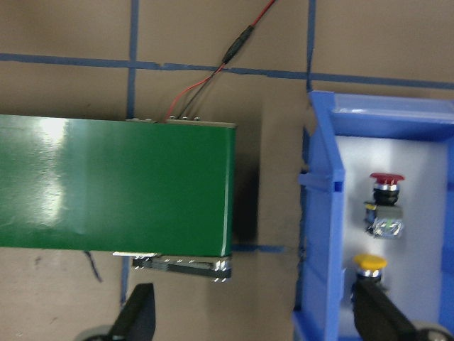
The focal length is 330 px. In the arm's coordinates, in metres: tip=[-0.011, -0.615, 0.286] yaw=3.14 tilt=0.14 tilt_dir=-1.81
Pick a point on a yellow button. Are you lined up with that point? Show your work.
Yellow button: at (367, 262)
Where the gripper would land: (233, 225)
Offset right in the picture ≈ 0.160 m
Offset up in the picture ≈ -0.050 m
Picture right, in the arm's axes = (cos(yaw), sin(yaw)) = (cos(3.14), sin(3.14)) = (-1.000, 0.002)
Picture up, in the arm's axes = (-sin(yaw), cos(yaw)) = (-0.002, -1.000)
Move = offset right × picture right + offset up × picture up = 0.160 × (-1.000, 0.002) + (-0.050) × (-0.002, -1.000) = (-0.160, 0.050) m
Goal = tip + move = (-0.011, -0.615) + (-0.160, 0.050) = (-0.171, -0.565) m
Length of the move = √((-0.160)² + 0.050²) = 0.168 m
Lined up (within 0.02 m)? 0.168 ≥ 0.02, so no
